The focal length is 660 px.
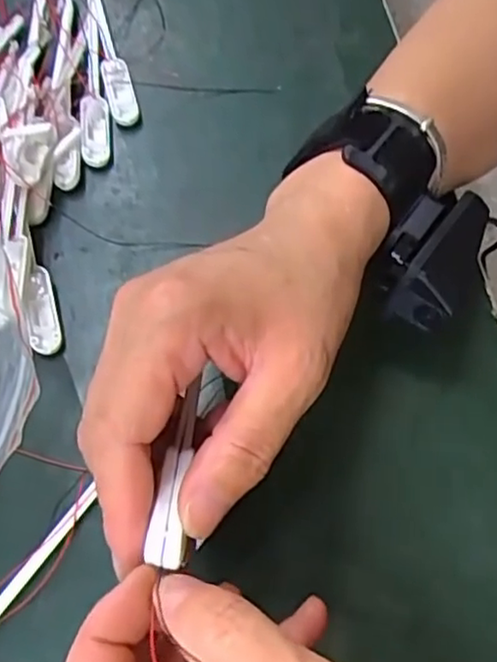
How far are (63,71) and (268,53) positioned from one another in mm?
115

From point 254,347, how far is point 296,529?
100mm

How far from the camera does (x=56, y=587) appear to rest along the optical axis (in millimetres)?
269

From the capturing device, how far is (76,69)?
387mm

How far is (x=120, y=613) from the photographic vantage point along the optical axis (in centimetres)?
18.3

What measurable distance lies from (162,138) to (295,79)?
8.4 cm

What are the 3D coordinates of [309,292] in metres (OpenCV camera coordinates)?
(0.021, -0.013, 0.222)

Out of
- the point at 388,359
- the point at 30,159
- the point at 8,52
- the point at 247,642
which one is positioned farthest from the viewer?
the point at 8,52

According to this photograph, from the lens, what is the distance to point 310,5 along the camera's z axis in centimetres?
40.9

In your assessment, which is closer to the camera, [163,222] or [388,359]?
[388,359]

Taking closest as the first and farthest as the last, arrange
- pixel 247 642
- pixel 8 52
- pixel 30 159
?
pixel 247 642, pixel 30 159, pixel 8 52

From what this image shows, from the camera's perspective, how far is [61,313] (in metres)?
0.330

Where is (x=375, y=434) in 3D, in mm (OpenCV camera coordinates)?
(56, 46, 287)

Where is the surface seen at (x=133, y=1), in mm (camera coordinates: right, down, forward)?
(-68, -197, 424)

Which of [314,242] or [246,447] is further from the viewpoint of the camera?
[314,242]

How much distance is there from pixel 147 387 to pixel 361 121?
0.136 meters

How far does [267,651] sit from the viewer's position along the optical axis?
163 mm

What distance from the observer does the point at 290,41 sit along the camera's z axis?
40.4cm

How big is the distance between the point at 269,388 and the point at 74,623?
0.137 m

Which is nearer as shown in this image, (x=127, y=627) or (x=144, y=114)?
(x=127, y=627)

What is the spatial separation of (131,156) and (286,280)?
0.609 feet

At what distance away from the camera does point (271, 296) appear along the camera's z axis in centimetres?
21.6

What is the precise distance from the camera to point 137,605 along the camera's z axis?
0.186 metres
